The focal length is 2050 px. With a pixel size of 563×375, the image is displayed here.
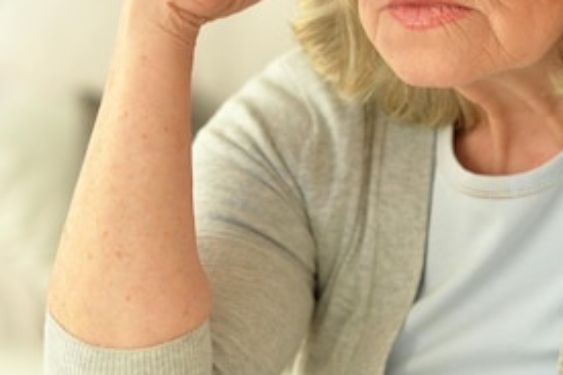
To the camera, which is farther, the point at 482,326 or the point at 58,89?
the point at 58,89

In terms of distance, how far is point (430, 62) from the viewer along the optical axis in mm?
1314

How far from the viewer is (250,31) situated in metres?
2.97

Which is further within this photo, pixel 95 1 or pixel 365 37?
pixel 95 1

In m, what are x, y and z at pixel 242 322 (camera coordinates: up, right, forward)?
(-0.09, -0.03, 1.36)

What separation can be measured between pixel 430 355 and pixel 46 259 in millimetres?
1450

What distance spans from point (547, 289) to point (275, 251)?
0.19 m

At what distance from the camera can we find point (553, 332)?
142cm

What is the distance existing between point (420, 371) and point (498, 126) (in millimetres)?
185

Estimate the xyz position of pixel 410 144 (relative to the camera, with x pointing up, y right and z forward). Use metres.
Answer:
(0.03, 0.09, 1.49)

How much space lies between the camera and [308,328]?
1.48 meters

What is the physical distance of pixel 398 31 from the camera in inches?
52.1

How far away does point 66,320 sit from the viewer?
128cm

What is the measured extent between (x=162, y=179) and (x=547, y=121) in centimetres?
32

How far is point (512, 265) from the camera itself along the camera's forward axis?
1.44 m

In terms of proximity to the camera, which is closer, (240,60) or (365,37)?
(365,37)

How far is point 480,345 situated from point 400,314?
0.20 ft

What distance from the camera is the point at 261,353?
1362 millimetres

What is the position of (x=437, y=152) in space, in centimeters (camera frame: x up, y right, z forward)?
(3, 11, 149)

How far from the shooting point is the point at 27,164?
9.39 ft

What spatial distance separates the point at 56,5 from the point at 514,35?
1.90 m
